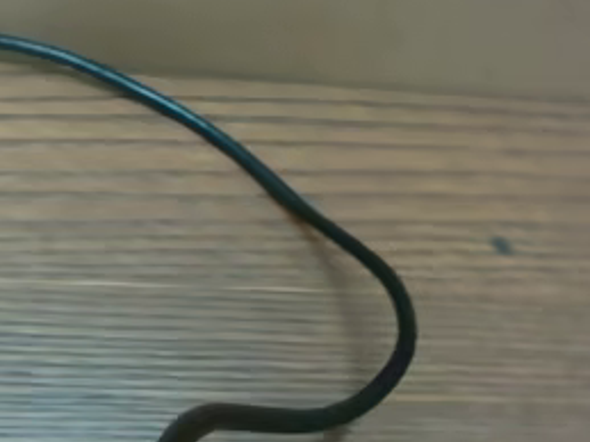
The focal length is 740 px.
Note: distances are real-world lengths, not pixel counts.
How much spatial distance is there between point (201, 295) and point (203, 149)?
0.053 metres

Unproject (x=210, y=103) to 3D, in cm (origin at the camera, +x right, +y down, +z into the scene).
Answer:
(-2.9, -4.0, 25.1)

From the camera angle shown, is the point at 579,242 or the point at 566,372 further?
the point at 579,242

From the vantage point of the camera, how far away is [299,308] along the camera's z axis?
0.216m

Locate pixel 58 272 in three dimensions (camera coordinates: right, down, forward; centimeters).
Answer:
(-6.7, 1.4, 20.1)

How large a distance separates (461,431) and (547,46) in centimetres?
14.5

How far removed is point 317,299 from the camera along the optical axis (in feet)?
0.722

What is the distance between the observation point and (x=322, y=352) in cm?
21.1

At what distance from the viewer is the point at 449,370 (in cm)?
21.9

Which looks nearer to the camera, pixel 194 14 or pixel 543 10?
pixel 194 14

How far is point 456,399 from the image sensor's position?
0.214 m

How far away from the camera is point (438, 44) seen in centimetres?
27.3

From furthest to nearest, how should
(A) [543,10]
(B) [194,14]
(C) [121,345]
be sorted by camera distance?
(A) [543,10] → (B) [194,14] → (C) [121,345]

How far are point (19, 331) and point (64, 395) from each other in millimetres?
22

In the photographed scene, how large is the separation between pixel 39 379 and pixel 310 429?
0.072 metres

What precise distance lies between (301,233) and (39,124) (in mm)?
90

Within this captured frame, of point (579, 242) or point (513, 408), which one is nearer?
point (513, 408)

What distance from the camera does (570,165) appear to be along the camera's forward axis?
0.279 m

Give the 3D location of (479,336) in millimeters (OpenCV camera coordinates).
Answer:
(53, 34, 229)

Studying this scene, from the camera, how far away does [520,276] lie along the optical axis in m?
0.245

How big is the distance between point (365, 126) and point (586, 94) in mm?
96

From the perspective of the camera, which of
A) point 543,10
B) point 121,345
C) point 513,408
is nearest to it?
point 121,345

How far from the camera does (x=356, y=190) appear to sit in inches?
9.72
